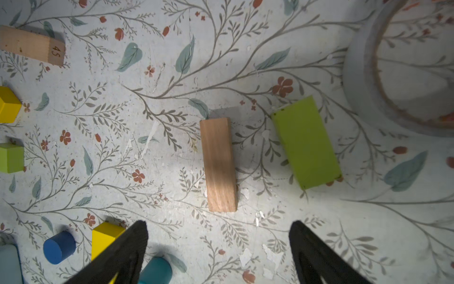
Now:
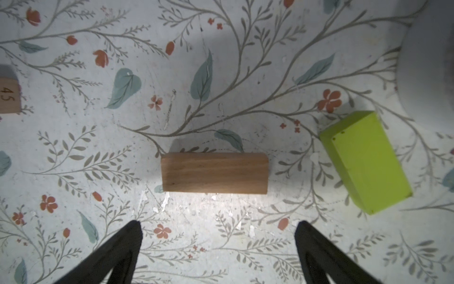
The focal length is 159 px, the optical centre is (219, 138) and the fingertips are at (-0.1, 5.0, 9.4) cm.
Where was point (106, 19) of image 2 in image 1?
[127, 6]
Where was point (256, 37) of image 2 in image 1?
[229, 28]
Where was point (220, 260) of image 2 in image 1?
[178, 212]
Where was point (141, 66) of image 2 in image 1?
[144, 43]
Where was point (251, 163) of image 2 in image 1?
[213, 127]
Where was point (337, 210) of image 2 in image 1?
[281, 187]
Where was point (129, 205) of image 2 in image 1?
[118, 149]
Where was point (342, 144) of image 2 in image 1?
[280, 120]
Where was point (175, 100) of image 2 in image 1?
[163, 71]
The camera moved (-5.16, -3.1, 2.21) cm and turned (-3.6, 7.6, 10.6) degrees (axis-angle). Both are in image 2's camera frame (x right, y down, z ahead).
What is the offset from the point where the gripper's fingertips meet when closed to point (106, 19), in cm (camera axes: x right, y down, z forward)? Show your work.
Match in image 1: (127, 6)
Lens distortion: small
Corrected for the turn = (127, 6) rotated by (3.6, -7.6, -10.6) degrees = (61, -3)
Shift in x = 61 - 106 = -45 px
Pixels from centre = 61 - 219 = -158 px
Depth = (focal length · move right - pixels from centre · move ahead) / shift = (159 · (-5.16) - (-158) · 2.21) / (-45) = (-820.44 - (-349.18)) / (-45) = -471.26 / (-45) = 10.5 cm
Right of the camera ≈ -7.4 cm
Down from the camera ≈ -7.4 cm
Offset = (right, down, depth) - fingertips = (-7.4, -7.4, 10.5) - (-0.1, 5.0, 9.4) = (-7.3, -12.4, 1.1) cm
Would closing now pinch that exact spot? no
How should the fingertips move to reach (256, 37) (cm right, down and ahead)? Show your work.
Match in image 1: (229, 28)
Lens distortion: small
Corrected for the turn = (229, 28) rotated by (3.6, -7.6, -10.6) degrees = (185, 13)
Shift in x = 185 - 256 = -71 px
Pixels from centre = 185 - 219 = -34 px
Depth = (focal length · move right - pixels from centre · move ahead) / shift = (159 · (-5.16) - (-34) · 2.21) / (-71) = (-820.44 - (-75.14)) / (-71) = -745.3 / (-71) = 10.5 cm
Right of the camera ≈ 2.5 cm
Down from the camera ≈ -6.3 cm
Offset = (right, down, depth) - fingertips = (2.5, -6.3, 10.5) - (-0.1, 5.0, 9.4) = (2.6, -11.3, 1.1) cm
Would closing now pinch that exact spot? no
